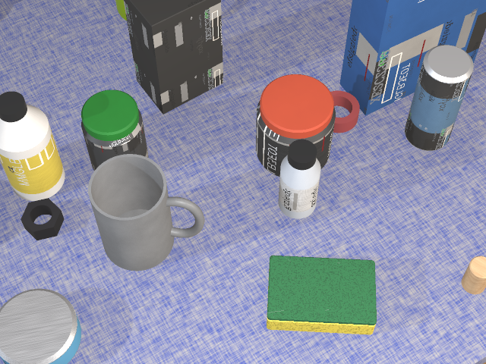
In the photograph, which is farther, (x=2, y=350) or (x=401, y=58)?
(x=401, y=58)

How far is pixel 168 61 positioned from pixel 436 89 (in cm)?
29.7

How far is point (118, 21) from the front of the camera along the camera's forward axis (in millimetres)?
1120

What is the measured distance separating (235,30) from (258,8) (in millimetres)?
49

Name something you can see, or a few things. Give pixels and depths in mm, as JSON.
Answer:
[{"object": "sponge", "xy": [321, 295], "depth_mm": 876}, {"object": "can", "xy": [438, 96], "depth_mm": 920}]

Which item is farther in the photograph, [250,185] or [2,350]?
[250,185]

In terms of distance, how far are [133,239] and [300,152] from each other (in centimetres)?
19.2

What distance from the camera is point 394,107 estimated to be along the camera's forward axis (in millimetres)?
1045

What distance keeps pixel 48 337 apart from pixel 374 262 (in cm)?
34.1

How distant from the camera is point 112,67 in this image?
1078 millimetres

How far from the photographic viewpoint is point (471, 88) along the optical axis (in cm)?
106.0

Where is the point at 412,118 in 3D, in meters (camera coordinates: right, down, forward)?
(0.194, -0.072, 0.980)

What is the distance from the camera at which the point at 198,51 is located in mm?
987

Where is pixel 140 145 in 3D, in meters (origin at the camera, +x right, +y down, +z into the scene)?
(-0.114, -0.041, 0.948)

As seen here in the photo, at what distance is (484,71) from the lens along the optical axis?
42.30 inches

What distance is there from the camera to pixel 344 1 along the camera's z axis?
1.14 meters

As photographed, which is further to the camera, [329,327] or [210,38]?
[210,38]

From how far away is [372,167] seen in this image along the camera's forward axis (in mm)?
997
